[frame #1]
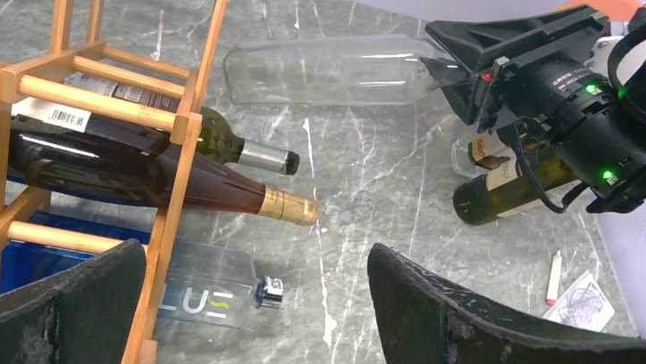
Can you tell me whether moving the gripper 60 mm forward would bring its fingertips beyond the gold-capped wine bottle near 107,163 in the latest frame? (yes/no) no
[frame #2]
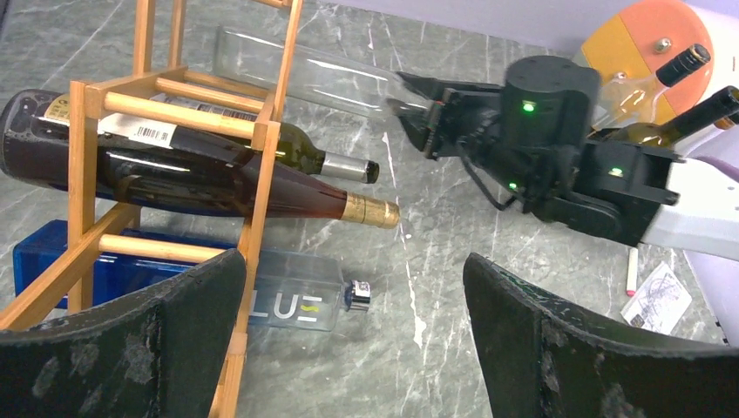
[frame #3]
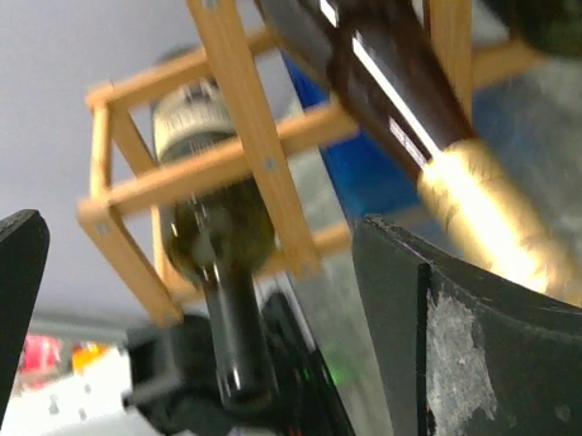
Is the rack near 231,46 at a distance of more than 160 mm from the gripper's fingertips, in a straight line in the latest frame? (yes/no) no
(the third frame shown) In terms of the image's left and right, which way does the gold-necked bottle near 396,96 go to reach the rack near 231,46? left
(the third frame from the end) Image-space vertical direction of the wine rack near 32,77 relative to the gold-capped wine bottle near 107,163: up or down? up
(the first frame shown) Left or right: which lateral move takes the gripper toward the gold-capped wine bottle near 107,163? left
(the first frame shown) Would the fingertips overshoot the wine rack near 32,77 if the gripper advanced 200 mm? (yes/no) yes
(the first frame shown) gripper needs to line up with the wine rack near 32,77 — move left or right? left
